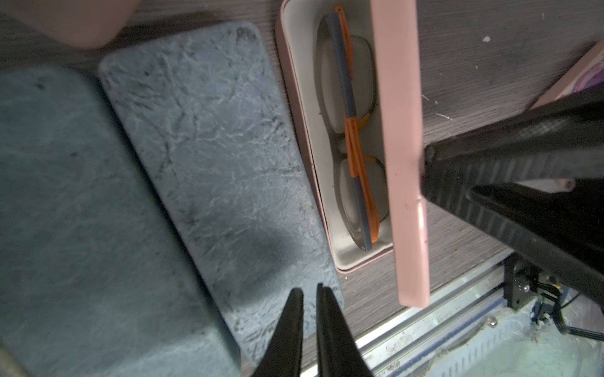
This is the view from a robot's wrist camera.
the pink case @ [391, 30] from gripper fingertips	11cm
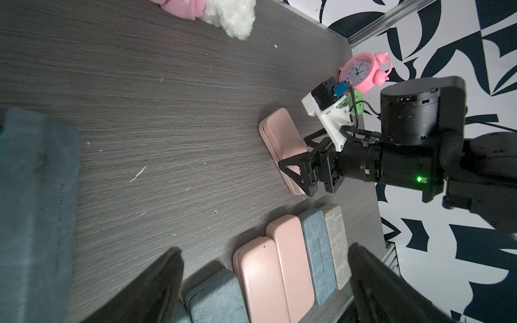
the pink case @ [284, 229] from gripper fingertips	23cm
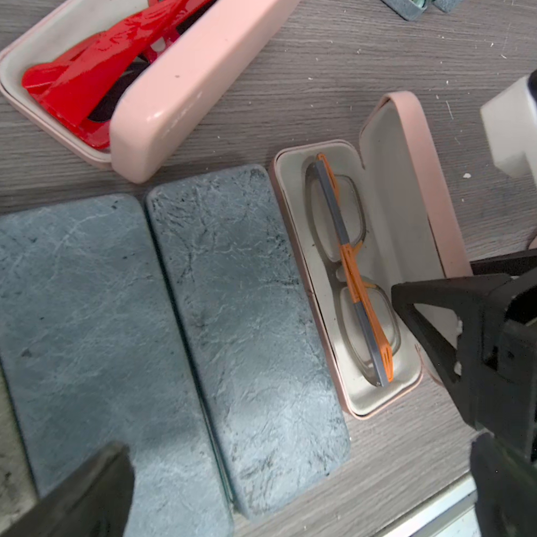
the grey case @ [217, 224] from gripper fingertips	12cm
